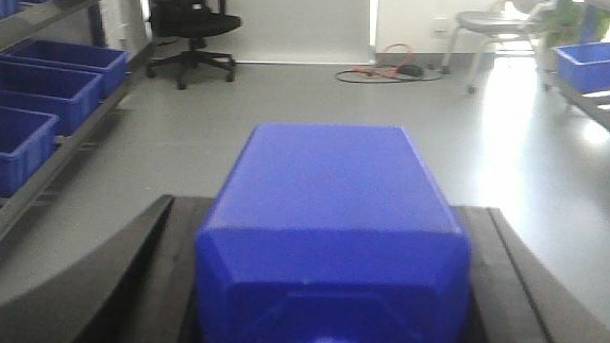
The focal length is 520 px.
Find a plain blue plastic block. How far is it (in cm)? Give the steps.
Location: (333, 247)
Edges: (197, 262), (469, 262)
Apparent size = 469 - 197 = 272 px
Actual size ≈ 4.1 cm
Depth = focal length * actual size / apparent size = 520 * 4.1 / 272 = 7.8 cm
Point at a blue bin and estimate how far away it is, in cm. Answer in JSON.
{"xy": [16, 166], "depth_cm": 172.1}
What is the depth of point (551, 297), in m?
0.082
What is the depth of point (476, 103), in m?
3.064
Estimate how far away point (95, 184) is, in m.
2.222
